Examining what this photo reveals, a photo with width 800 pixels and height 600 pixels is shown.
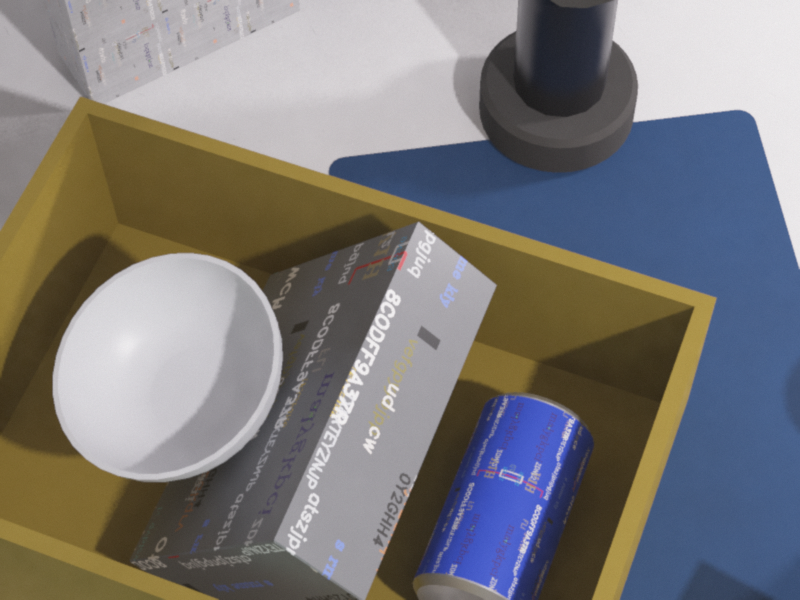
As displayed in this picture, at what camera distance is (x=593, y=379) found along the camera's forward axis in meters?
1.05

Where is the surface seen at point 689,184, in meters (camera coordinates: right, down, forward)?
(0.185, -0.074, 1.120)

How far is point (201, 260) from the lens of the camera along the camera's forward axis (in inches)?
37.22

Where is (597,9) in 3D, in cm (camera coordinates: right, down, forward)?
(11.5, -16.9, 102.0)

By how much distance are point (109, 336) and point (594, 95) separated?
0.34 m

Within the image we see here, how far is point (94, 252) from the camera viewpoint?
1085 mm

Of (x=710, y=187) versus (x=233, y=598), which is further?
(x=710, y=187)

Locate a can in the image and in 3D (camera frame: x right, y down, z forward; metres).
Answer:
(507, 502), at (0.057, 0.108, 0.937)

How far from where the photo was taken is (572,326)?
1003mm

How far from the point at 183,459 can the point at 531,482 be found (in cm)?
18.7

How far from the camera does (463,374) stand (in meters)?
1.05

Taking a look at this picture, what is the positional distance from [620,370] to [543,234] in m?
0.12

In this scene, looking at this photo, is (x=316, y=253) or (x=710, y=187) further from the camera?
(x=710, y=187)

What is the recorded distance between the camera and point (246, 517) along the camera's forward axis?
0.88 meters

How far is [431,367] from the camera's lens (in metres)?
0.92

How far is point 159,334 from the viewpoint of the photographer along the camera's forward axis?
3.202ft

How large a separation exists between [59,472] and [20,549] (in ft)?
0.47

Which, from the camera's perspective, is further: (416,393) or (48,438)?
(48,438)
